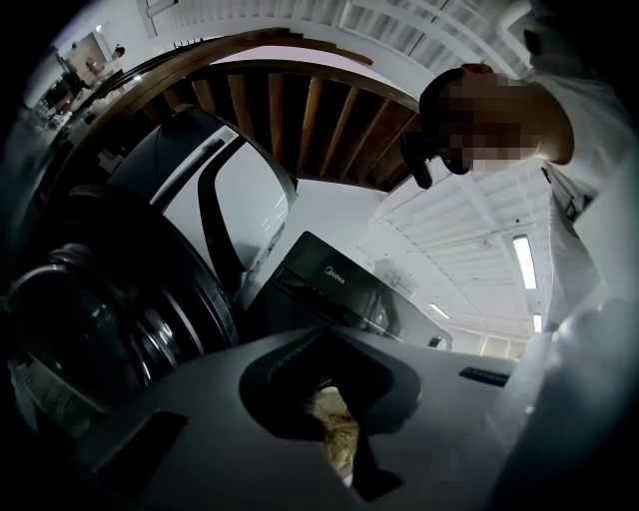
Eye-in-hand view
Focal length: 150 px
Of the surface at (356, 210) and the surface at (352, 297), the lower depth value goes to the surface at (352, 297).
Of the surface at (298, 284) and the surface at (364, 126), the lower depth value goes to the surface at (298, 284).
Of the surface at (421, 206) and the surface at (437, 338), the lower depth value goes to the surface at (437, 338).
